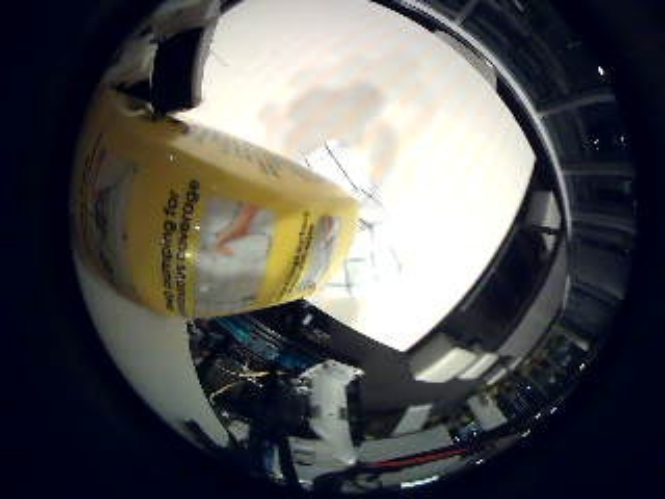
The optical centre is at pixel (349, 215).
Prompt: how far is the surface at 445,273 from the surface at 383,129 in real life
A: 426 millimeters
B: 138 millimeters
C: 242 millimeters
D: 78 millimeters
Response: A

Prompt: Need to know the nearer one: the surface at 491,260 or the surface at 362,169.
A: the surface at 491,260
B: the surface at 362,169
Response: B

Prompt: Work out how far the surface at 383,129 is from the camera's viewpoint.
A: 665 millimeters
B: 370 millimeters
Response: B

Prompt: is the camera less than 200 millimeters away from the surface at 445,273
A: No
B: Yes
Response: A

